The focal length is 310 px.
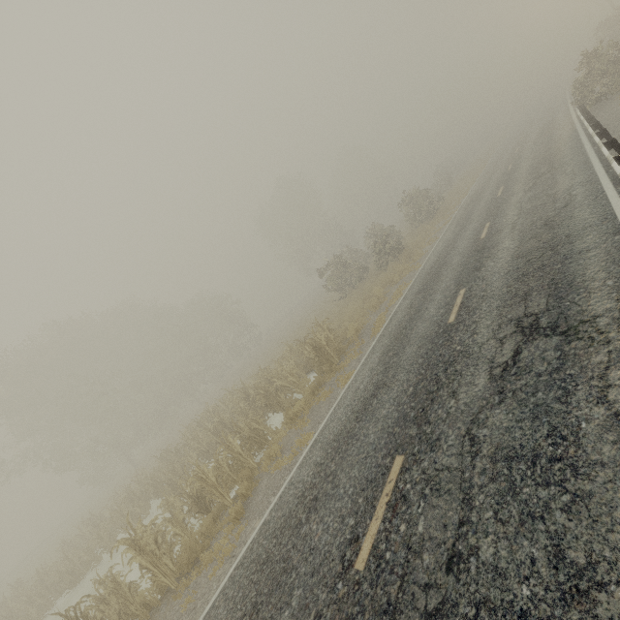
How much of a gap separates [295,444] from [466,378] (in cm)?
560

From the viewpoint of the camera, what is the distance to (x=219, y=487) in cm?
914

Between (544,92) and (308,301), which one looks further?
(544,92)

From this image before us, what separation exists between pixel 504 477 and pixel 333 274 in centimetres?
2236

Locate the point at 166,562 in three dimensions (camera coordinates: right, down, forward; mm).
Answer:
(-3466, 6080, 7469)

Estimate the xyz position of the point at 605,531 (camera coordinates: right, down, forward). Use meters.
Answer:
(2.58, 1.93, 2.70)

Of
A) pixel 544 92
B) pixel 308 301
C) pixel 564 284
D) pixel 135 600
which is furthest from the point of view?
pixel 544 92

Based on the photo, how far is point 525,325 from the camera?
5.78 m

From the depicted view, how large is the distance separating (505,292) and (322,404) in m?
6.50

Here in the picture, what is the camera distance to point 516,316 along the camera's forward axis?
619cm

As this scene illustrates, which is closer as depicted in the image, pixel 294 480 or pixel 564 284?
pixel 564 284

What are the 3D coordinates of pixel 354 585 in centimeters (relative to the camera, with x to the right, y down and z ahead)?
(56, 347, 391)

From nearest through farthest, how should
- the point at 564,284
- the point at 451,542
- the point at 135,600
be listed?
the point at 451,542 < the point at 564,284 < the point at 135,600

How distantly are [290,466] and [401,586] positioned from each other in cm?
541

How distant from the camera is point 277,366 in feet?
58.0

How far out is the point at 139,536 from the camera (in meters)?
7.83

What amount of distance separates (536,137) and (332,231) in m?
27.4

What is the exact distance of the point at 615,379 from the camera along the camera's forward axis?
376 cm

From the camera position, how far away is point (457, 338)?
7086 millimetres

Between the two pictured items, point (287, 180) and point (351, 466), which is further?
point (287, 180)

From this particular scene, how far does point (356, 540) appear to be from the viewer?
4461 mm
